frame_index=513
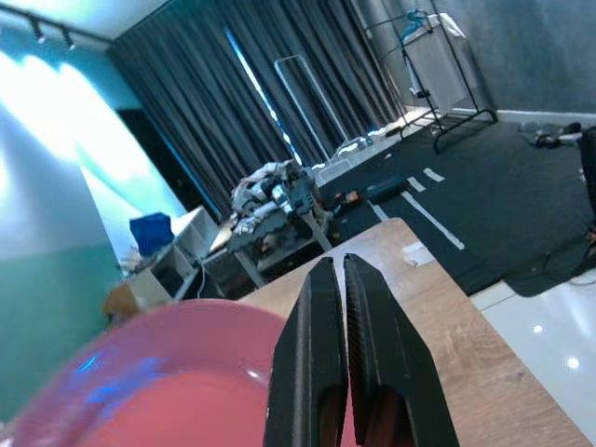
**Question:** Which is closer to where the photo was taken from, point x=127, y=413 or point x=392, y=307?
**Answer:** Point x=392, y=307

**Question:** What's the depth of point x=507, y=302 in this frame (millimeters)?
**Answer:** 1139 mm

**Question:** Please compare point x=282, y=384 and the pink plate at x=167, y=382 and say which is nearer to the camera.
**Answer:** Point x=282, y=384

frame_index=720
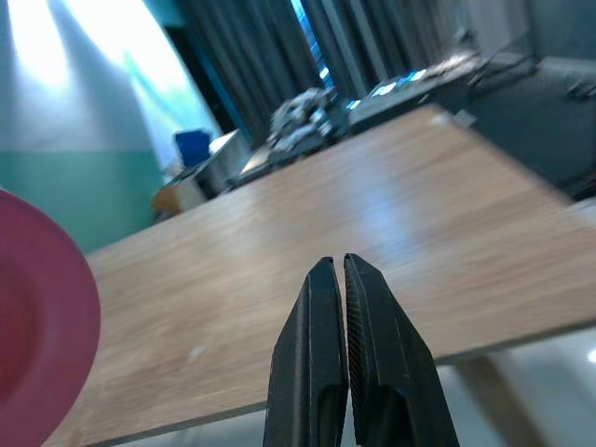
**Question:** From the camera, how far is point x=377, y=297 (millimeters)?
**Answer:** 81 mm

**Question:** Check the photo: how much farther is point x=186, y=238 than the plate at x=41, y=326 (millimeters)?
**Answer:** 457 mm

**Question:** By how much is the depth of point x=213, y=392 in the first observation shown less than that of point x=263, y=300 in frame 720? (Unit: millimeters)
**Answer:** 170 mm

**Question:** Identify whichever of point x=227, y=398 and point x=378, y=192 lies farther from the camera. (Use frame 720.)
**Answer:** Point x=378, y=192

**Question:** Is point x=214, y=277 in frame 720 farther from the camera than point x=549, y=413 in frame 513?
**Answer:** Yes

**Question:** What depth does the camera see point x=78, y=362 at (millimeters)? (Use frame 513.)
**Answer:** 214 mm

